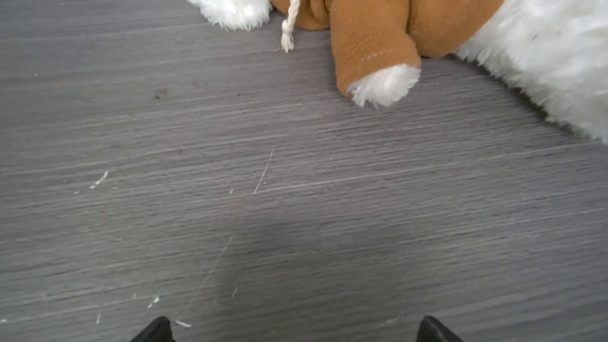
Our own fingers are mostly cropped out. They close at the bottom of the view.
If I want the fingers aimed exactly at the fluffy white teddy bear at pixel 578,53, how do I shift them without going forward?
Correction is 5.4 inches to the right and 3.4 inches up.

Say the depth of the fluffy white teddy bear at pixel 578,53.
The camera is 4.9 inches from the fluffy white teddy bear at pixel 578,53.

